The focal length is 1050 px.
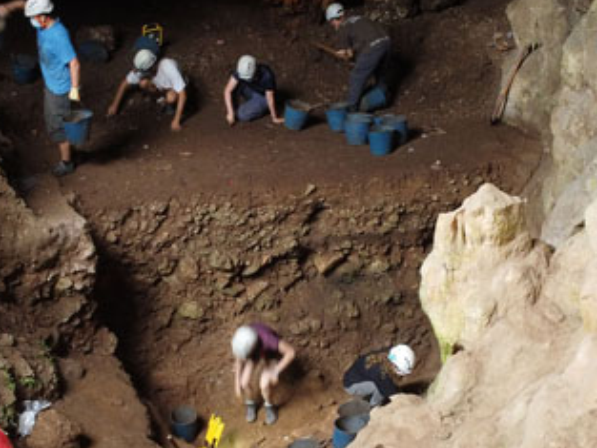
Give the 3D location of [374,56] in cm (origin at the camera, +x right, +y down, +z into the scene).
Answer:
(82, -183, 1163)

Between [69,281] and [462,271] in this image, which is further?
[69,281]

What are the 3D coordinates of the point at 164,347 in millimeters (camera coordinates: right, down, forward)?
(-1336, 1241, 10344)

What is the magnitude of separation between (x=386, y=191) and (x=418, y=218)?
0.46 meters

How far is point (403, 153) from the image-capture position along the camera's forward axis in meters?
11.2

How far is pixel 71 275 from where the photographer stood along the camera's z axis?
904 cm

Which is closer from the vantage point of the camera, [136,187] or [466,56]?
[136,187]

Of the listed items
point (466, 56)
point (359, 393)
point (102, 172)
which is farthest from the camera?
point (466, 56)

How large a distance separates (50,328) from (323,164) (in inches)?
135

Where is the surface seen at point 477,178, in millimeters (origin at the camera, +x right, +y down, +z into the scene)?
(1849, -469, 11098)

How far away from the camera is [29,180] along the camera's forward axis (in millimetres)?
9766

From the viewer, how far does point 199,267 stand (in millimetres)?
10405

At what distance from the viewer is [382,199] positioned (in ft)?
35.4

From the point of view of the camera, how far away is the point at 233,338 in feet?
32.2

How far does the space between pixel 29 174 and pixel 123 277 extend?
135cm

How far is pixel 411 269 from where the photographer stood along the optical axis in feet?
36.3

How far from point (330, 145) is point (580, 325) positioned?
5.55 m

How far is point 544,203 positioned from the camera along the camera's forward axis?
10.7 metres

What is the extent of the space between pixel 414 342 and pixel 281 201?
6.99ft

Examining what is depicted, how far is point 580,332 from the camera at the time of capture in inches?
231

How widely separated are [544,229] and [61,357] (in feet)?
15.2

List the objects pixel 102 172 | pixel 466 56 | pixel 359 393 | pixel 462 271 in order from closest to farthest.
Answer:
pixel 462 271, pixel 359 393, pixel 102 172, pixel 466 56

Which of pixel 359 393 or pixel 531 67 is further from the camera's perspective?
pixel 531 67
